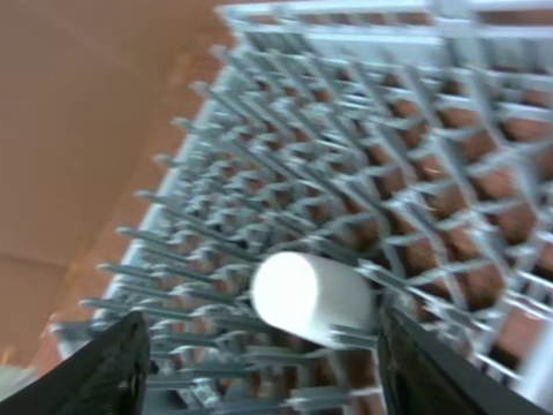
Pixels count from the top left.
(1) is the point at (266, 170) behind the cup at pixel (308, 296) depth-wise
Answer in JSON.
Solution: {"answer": true}
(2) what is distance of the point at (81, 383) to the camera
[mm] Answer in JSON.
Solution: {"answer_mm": 60}
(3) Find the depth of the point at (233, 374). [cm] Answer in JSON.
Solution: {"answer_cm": 40.1}
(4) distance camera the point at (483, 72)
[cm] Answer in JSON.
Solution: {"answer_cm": 35.3}
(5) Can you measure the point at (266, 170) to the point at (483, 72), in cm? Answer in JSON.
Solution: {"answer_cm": 24.5}
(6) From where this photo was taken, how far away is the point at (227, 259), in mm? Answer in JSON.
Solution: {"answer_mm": 464}
